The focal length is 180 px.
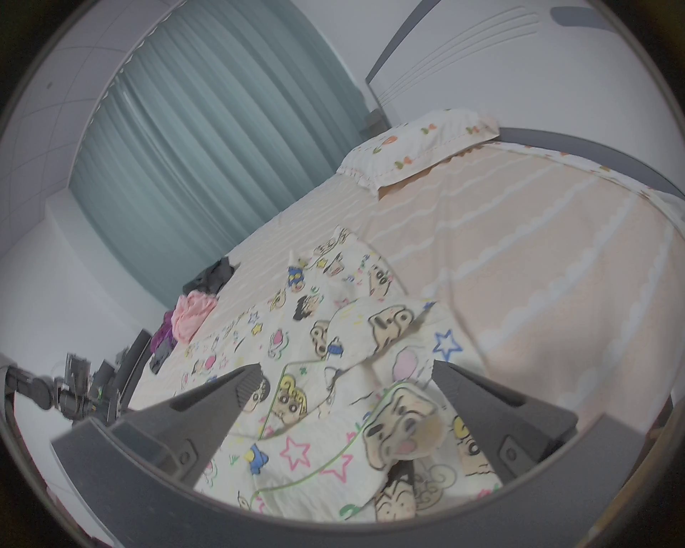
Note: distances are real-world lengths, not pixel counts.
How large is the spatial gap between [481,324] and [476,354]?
0.119ft

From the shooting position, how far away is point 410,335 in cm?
14.7

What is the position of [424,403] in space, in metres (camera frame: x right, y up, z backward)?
(0.050, -0.078, -0.093)

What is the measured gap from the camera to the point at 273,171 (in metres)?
1.343

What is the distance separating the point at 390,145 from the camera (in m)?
0.405

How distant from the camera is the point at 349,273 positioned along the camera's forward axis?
24.6 cm

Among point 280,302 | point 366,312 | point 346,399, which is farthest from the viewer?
point 280,302

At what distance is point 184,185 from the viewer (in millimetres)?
1249

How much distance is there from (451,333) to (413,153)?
43.1 cm

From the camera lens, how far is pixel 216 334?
381 mm

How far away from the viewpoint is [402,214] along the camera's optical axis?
12.26 inches

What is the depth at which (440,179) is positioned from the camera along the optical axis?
13.12 inches

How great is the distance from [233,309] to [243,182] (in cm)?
137.2

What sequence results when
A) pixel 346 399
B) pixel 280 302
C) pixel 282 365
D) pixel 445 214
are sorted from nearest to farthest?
pixel 346 399 < pixel 282 365 < pixel 445 214 < pixel 280 302

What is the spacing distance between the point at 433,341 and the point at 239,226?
1.823 m

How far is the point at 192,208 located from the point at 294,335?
6.229 ft

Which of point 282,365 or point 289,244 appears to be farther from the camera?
point 289,244

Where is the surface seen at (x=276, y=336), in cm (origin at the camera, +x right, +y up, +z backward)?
(-9.4, -9.0, -24.9)

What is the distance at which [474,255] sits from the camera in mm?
176

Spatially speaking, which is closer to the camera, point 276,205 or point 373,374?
point 373,374

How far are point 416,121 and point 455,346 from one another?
568 mm

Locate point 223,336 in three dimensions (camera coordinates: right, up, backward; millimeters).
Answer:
(-261, -137, -354)

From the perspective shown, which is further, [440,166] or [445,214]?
[440,166]
